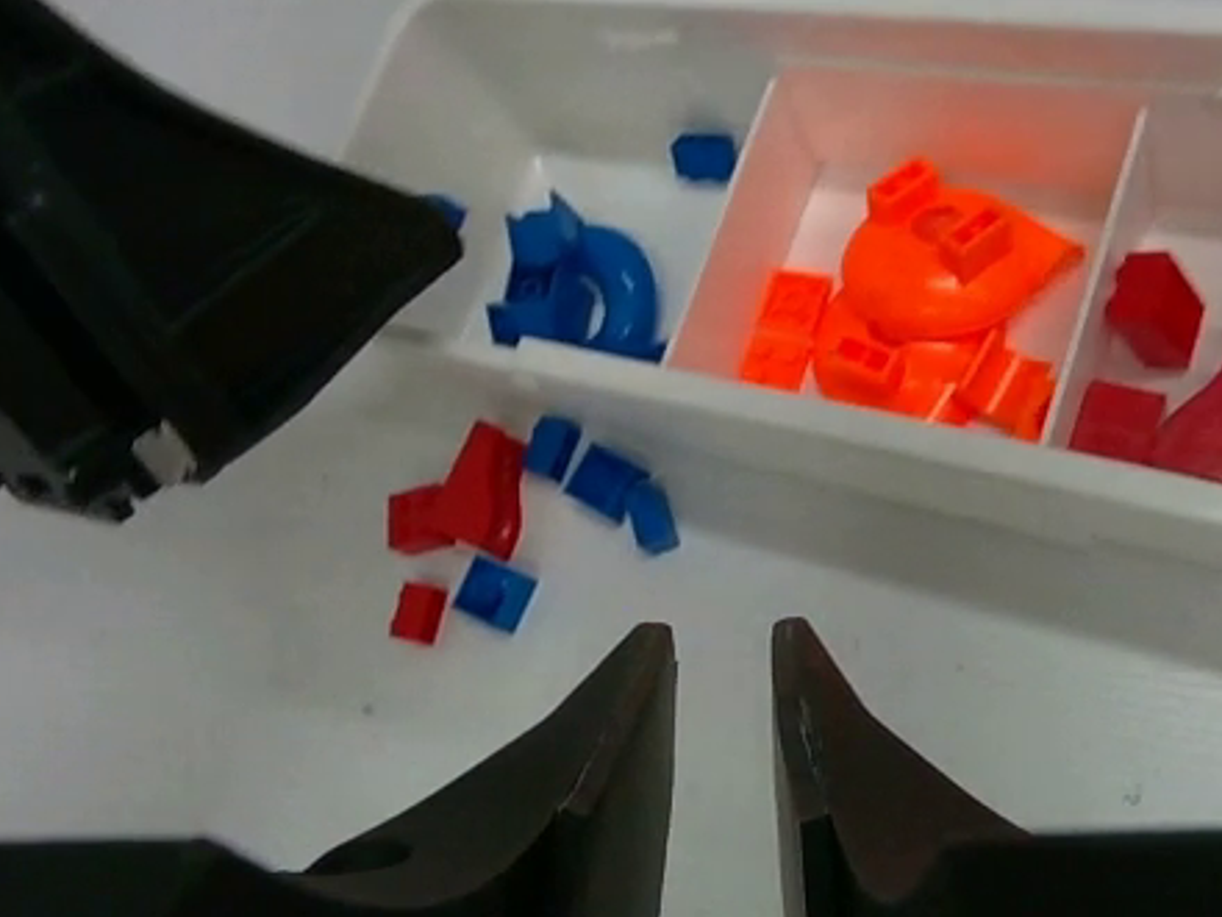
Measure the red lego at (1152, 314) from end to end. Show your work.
Physical size ≈ 2.3 cm
Opposite edges: (1140, 360), (1170, 256)
Size in pixels = sqrt((1170 - 1140)^2 + (360 - 256)^2) = 108 px
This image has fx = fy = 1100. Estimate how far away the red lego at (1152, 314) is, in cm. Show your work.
Depth = focal length * physical size / size in pixels = 1100 * 2.3 / 108 = 23.4 cm
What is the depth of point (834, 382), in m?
0.263
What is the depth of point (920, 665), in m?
0.249
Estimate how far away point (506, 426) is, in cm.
31.0
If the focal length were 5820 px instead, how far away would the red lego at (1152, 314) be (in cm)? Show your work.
Depth = focal length * physical size / size in pixels = 5820 * 2.3 / 108 = 123.9 cm
